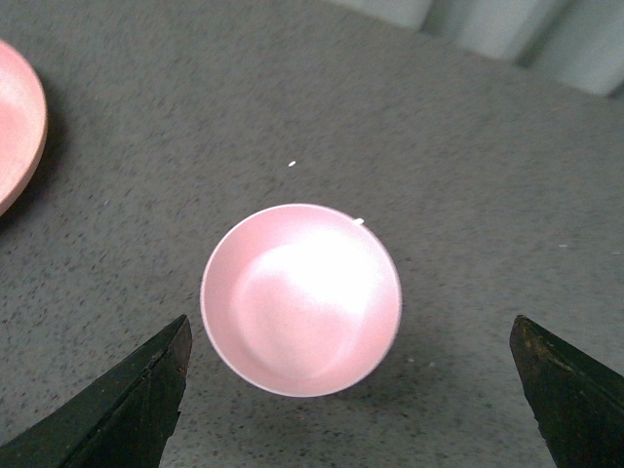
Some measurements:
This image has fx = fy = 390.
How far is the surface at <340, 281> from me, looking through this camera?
About 278 millimeters
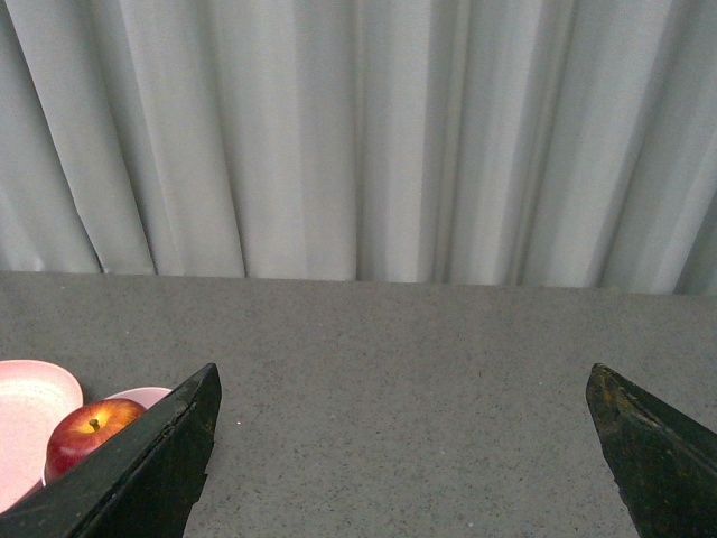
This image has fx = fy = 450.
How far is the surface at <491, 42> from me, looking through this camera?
About 540 millimeters
